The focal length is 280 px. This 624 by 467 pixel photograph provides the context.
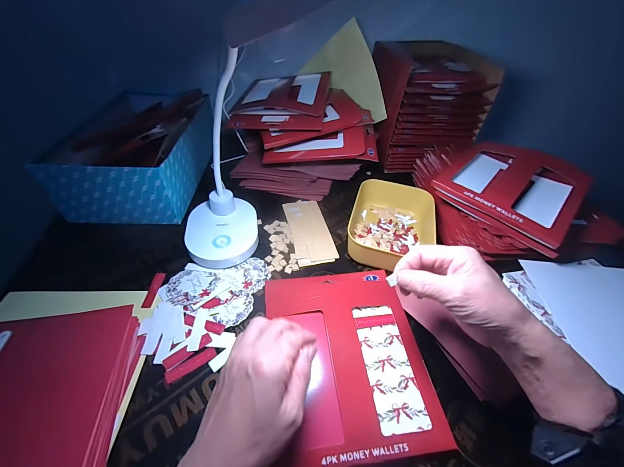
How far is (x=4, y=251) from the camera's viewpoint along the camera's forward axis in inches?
16.00

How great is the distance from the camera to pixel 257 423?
0.612 ft

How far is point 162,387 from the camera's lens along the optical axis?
32.1cm

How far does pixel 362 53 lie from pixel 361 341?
0.593 meters

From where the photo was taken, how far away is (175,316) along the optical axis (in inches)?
14.92

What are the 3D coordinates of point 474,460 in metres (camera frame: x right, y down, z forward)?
(0.169, 0.236, 0.288)

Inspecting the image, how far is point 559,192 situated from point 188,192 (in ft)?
2.191

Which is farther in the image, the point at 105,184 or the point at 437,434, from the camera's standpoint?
the point at 105,184

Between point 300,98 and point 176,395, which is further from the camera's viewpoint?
point 300,98

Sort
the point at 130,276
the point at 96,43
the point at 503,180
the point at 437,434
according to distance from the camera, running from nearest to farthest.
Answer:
the point at 437,434 < the point at 130,276 < the point at 503,180 < the point at 96,43

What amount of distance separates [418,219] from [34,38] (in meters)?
0.769

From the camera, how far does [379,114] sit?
65.0cm

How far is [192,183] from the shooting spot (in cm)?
57.5

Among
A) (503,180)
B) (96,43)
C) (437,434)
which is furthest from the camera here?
(96,43)

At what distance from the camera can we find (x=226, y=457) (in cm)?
17.7

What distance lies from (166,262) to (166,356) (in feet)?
0.535

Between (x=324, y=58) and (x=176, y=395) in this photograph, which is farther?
(x=324, y=58)

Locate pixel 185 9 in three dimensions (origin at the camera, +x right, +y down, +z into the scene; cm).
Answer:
(-31.3, -55.6, 68.4)

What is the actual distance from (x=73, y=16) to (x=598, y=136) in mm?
1114

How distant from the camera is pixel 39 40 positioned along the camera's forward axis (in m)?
0.488

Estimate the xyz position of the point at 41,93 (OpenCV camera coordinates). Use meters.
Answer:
(-0.481, -0.249, 0.492)

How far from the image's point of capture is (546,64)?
26.54 inches

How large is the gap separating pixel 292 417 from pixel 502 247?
1.390 ft
